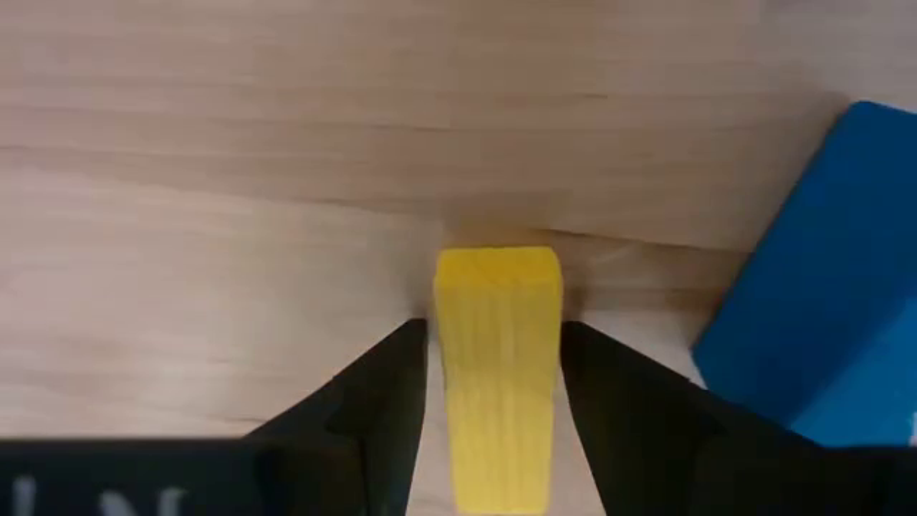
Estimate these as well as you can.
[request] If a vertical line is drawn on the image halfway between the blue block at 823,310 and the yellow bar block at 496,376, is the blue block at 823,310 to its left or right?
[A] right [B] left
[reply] A
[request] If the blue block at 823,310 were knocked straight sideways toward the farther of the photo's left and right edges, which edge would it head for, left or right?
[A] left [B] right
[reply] A
